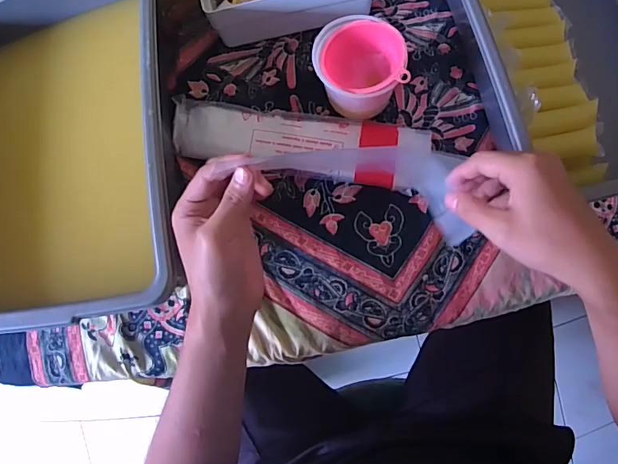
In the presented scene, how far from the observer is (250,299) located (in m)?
0.38

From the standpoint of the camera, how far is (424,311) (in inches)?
18.35

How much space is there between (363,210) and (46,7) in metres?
0.44

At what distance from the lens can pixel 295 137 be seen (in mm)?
485

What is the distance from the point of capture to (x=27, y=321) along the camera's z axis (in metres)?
0.37

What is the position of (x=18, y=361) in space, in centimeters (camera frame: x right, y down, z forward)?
(-34.2, 16.2, 48.5)

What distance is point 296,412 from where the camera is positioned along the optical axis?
0.61 m

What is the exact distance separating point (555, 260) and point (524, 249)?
2.3cm

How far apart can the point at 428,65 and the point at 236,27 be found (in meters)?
0.22

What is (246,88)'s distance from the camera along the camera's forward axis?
52.7 centimetres

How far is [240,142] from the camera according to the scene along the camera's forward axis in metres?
0.49

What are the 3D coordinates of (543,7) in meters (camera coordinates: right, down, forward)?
(0.266, -0.251, 0.463)

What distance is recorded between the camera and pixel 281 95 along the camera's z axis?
20.52 inches

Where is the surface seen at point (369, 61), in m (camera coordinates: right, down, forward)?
(0.059, -0.169, 0.461)

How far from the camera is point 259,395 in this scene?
598mm
